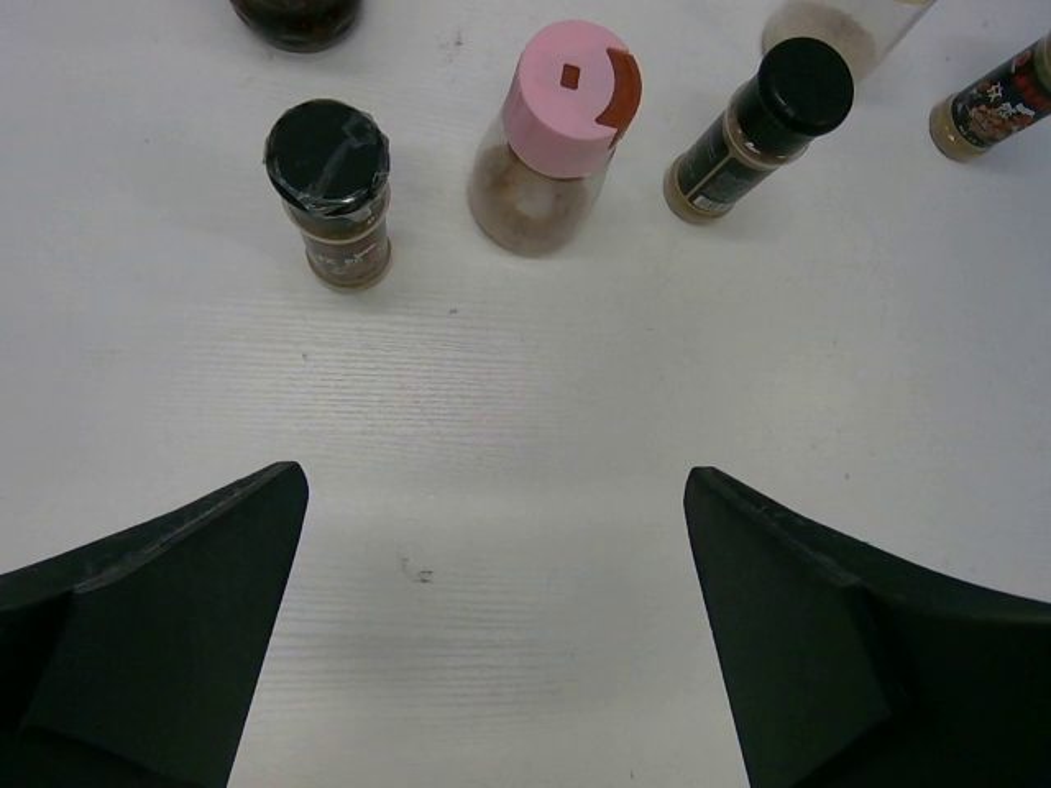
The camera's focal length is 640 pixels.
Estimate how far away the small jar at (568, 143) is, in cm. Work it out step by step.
Actual size ~ 4.4 cm
Endpoints: (502, 114), (608, 162)
Size in pixels = sqrt((608 - 502)**2 + (162 - 114)**2) = 116 px
Depth = focal length * actual size / size in pixels = 640 * 4.4 / 116 = 24.3 cm
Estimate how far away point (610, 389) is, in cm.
32.9
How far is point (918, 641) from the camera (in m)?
0.06
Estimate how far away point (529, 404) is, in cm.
32.1
